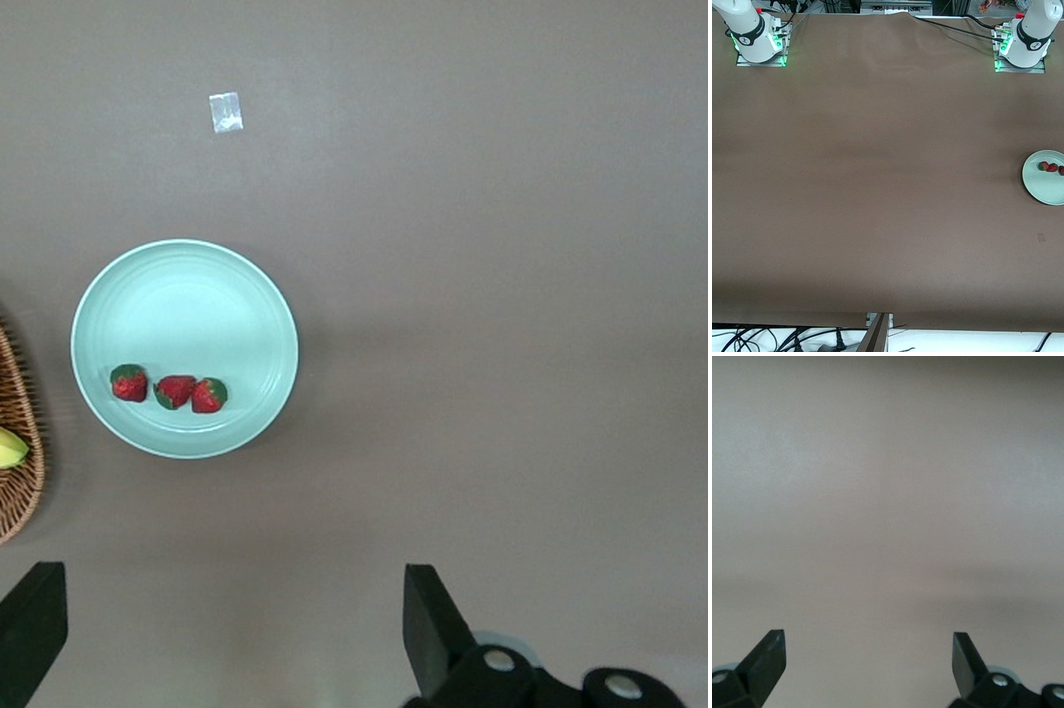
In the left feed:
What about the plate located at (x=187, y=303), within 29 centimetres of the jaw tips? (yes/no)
no
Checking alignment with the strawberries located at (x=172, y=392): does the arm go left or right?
left
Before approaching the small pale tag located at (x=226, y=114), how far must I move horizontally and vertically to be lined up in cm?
3.0 to the left and 24.1 up
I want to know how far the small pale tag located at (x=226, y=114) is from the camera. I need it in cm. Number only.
48.0
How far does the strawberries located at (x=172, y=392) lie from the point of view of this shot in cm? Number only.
50.9
